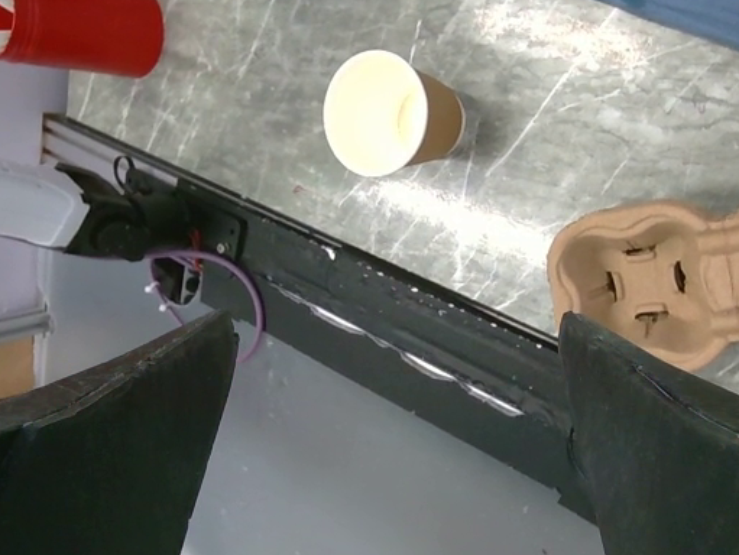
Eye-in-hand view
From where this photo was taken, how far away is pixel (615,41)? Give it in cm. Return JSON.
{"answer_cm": 38.5}
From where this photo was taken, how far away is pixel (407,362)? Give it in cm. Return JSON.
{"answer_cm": 52.9}
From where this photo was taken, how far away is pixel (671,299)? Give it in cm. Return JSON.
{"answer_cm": 36.4}
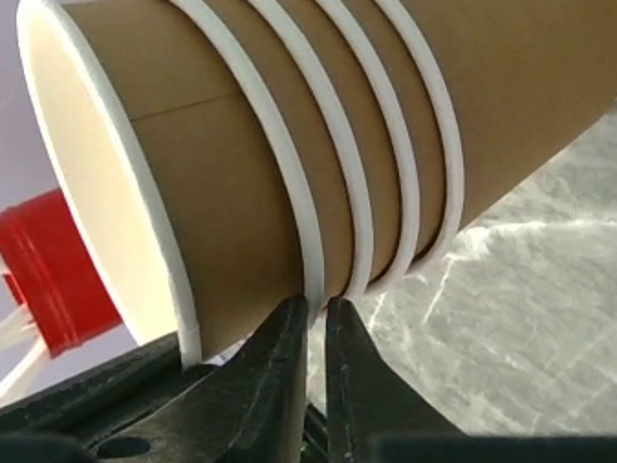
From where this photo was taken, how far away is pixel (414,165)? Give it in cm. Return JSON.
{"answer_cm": 14.8}
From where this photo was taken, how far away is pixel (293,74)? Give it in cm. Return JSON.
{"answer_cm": 13.8}
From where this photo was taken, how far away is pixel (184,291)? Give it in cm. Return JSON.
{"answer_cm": 12.6}
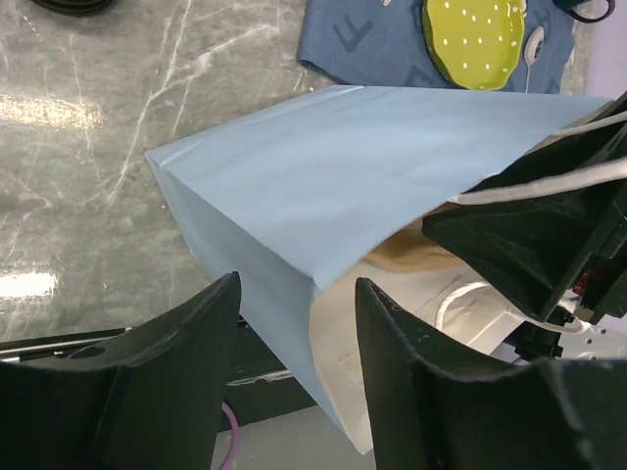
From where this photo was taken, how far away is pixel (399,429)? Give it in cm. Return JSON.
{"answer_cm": 7.6}
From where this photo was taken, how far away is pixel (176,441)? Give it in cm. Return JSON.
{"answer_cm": 8.3}
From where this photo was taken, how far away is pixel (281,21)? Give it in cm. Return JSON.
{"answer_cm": 40.8}
